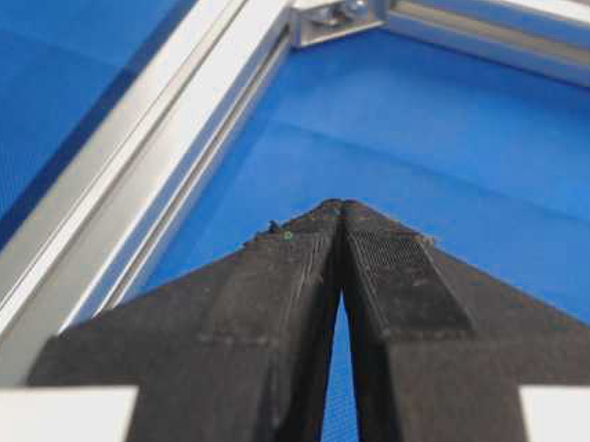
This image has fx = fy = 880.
How do the spot at column 68, row 61 and the spot at column 89, row 336 compare, which is closer to the camera?

The spot at column 89, row 336 sits closer.

Which is the far one, the spot at column 69, row 171 or the spot at column 93, row 361?

My answer is the spot at column 69, row 171.

Determine whether the spot at column 412, row 196 is positioned at a distance of less than 56 cm from the camera. True or false?

True.

How far away does the spot at column 43, row 187 sit from the point where this was shot?

Approximately 28.7 cm.

Depth of the spot at column 372, row 75 from the viewer?

It's roughly 32.8 cm from the lens.

